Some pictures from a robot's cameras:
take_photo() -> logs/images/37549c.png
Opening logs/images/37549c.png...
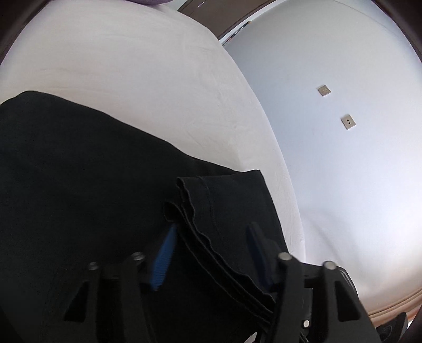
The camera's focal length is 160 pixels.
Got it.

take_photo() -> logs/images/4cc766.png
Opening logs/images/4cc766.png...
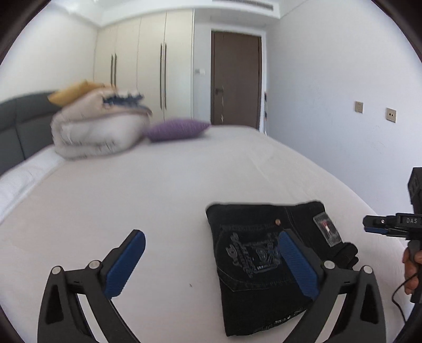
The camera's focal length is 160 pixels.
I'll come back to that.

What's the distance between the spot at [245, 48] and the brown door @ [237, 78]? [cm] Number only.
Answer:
63.3
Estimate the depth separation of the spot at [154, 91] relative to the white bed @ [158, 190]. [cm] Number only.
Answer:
142.7
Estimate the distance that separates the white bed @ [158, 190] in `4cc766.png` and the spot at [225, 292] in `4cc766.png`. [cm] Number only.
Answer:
34.2
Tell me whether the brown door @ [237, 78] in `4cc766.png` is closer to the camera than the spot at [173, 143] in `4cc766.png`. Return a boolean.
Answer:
false
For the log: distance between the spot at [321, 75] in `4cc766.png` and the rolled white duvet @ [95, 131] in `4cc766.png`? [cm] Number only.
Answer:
197.9
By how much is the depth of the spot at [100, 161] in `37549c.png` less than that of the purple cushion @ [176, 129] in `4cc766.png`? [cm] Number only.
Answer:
84.1
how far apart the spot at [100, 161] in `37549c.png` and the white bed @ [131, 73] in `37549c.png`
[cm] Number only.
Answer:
14.9
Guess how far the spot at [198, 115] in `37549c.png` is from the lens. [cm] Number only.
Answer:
21.9
